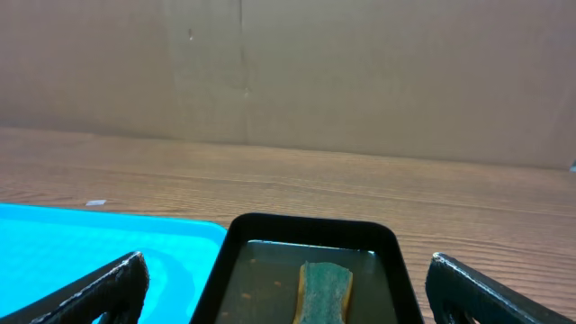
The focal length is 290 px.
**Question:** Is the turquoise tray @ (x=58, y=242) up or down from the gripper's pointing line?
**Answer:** You'd move down.

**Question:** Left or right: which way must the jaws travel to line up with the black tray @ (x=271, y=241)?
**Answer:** Hmm, left.

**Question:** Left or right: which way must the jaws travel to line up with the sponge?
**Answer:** Hmm, right.

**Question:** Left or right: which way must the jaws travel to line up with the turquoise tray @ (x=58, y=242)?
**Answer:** Hmm, left.

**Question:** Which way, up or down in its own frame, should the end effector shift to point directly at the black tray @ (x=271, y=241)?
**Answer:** You'd move down.

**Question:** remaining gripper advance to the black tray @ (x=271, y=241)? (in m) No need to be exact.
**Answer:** 0.22 m forward.

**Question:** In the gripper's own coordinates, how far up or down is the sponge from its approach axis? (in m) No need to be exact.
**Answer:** 0.14 m down in the wrist view.

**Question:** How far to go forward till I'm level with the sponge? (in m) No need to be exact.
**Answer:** 0.13 m along the approach axis.

